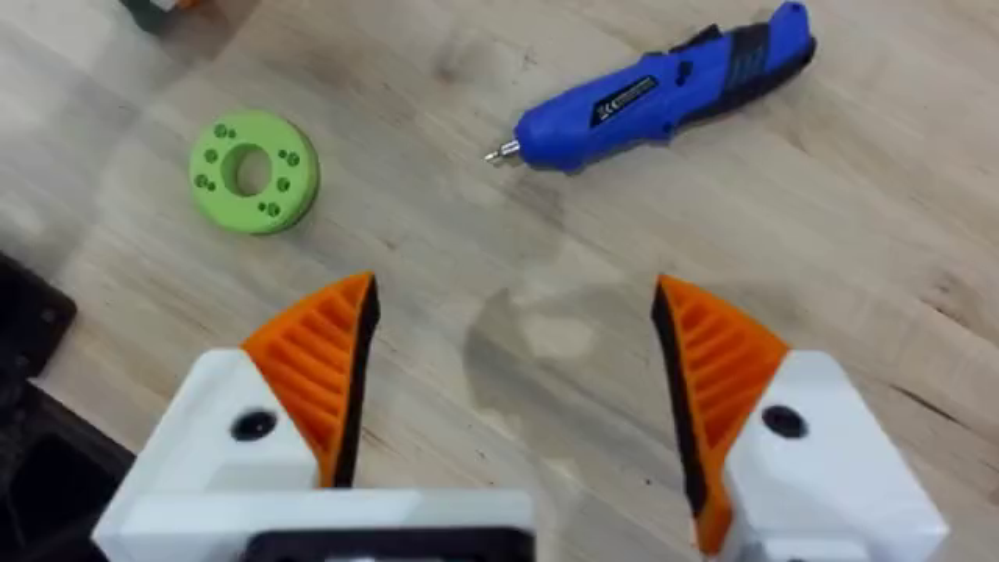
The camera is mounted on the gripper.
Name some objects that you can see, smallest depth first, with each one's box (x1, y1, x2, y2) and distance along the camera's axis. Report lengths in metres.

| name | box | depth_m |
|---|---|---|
| blue electric screwdriver | [485, 2, 816, 172] | 0.368 |
| black plastic part | [681, 39, 816, 125] | 0.375 |
| green plastic ring | [189, 111, 320, 234] | 0.412 |
| black plastic part | [0, 254, 76, 387] | 0.425 |

